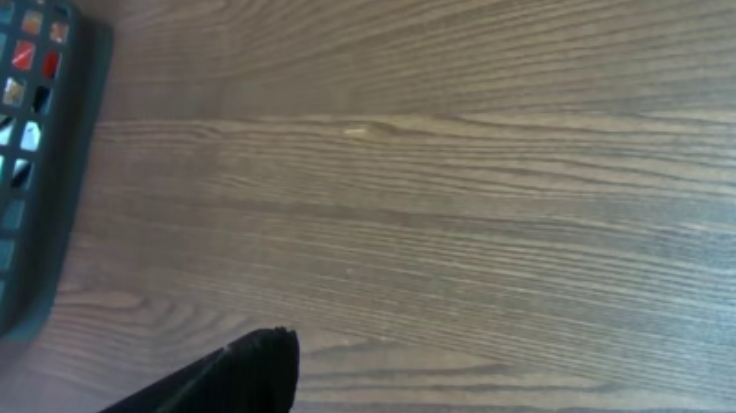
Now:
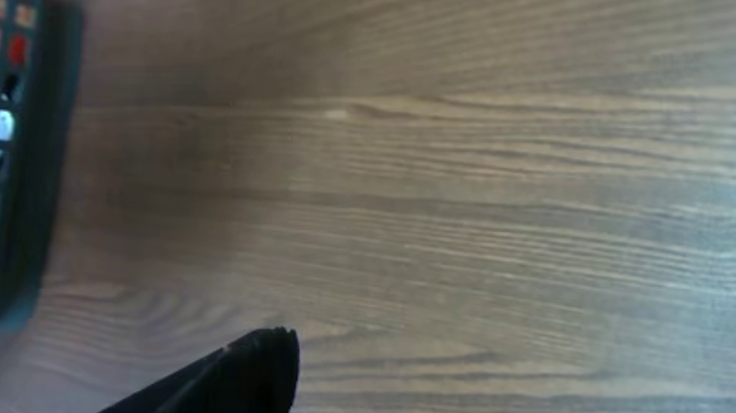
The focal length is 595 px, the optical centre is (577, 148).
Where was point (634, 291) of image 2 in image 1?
[642, 305]
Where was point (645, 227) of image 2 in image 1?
[653, 244]
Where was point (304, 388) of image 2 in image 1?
[312, 397]
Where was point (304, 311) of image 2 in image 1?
[316, 322]
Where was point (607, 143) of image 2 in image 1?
[617, 162]
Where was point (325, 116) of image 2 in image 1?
[344, 132]
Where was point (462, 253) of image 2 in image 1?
[475, 266]
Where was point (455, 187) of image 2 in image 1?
[469, 203]
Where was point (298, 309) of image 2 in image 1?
[311, 320]
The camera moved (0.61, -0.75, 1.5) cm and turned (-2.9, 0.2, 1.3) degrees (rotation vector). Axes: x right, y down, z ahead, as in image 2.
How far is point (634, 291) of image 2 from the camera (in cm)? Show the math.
In image 1: (642, 305)
Lens distortion: small
Corrected for the turn = (642, 305) rotated by (2.9, -0.2, -1.3) degrees = (642, 272)
Disparity in y = 272 - 291 = -19 px
Pixels from centre = 272 - 148 = 124 px
Depth = (focal length · move down - pixels from centre · move ahead) / disparity = (595 · (-0.75) - 124 · 1.5) / (-19) = (-446.25 - 186) / (-19) = -632.25 / (-19) = 33.3 cm
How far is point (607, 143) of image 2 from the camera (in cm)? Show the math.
In image 1: (617, 162)
Lens distortion: small
Corrected for the turn = (617, 162) rotated by (2.9, -0.2, -1.3) degrees = (615, 131)
Disparity in y = 131 - 143 = -12 px
Pixels from centre = 131 - 148 = -17 px
Depth = (focal length · move down - pixels from centre · move ahead) / disparity = (595 · (-0.75) - (-17) · 1.5) / (-12) = (-446.25 - (-25.5)) / (-12) = -420.75 / (-12) = 35.1 cm
